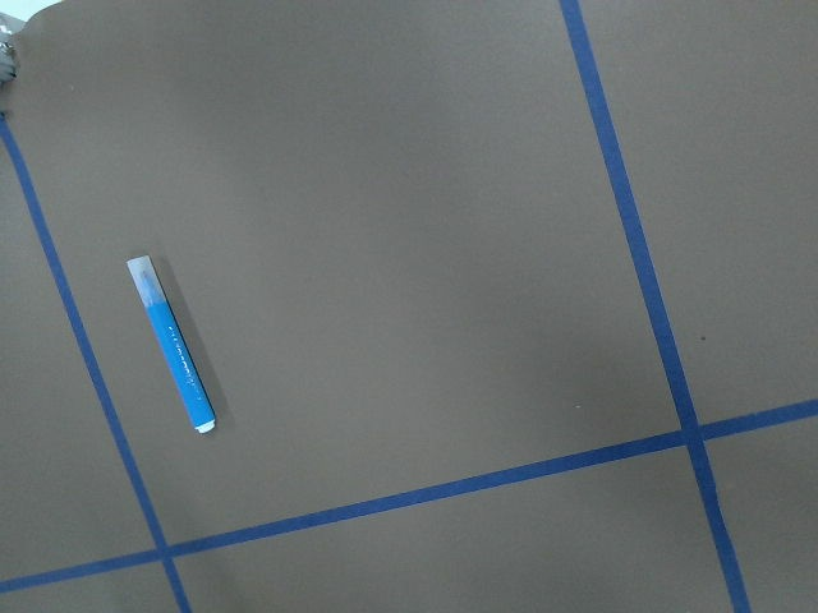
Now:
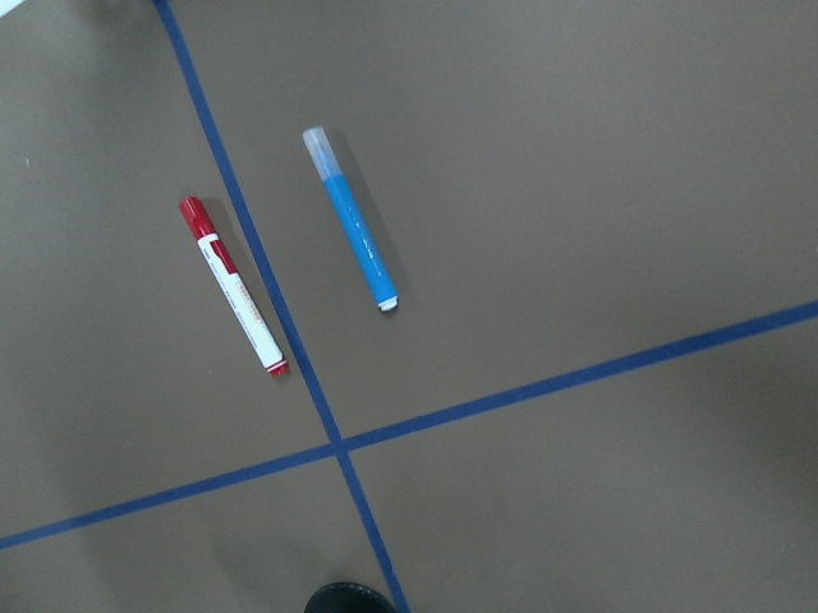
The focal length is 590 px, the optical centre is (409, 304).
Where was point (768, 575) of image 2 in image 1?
out of view
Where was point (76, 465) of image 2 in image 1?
out of view
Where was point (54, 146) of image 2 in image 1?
out of view
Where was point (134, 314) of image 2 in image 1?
out of view
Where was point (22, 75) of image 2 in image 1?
out of view
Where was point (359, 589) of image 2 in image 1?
out of view
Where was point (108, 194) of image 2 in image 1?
out of view
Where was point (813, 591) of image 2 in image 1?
out of view
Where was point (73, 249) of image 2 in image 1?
out of view
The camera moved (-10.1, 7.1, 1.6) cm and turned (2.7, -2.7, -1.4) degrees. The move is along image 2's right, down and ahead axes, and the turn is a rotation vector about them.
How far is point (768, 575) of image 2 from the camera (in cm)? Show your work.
In image 1: out of view, so can't triangulate
Estimated depth ≈ 36.5 cm
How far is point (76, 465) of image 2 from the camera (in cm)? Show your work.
In image 1: out of view, so can't triangulate
Estimated depth ≈ 49.7 cm
